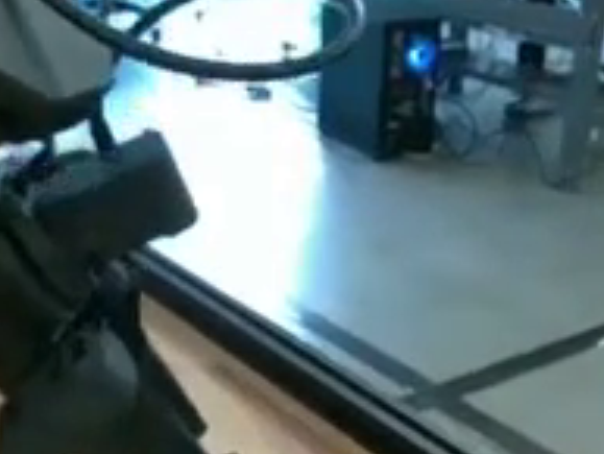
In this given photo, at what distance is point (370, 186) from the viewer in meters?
3.39

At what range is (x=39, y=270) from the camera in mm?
373

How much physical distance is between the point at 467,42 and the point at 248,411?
341.7cm

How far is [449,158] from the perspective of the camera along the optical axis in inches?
144.79

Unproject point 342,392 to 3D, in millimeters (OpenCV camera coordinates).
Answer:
(18, 79, 478)

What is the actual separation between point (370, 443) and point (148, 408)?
11.7cm

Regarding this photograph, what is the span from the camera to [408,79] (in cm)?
358.8

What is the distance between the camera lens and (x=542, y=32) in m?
3.39

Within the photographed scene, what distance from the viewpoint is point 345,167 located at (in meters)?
3.56

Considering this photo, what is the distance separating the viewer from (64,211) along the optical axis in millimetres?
381

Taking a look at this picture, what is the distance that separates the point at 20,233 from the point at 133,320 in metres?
0.08

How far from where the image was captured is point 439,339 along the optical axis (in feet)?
7.88

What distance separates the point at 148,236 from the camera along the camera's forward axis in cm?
39.0

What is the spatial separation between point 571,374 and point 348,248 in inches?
32.80

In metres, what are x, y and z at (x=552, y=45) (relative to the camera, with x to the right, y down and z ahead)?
(0.794, -0.572, 3.442)

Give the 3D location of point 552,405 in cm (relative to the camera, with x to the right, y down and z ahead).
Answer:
(51.3, 37.2, 212.8)
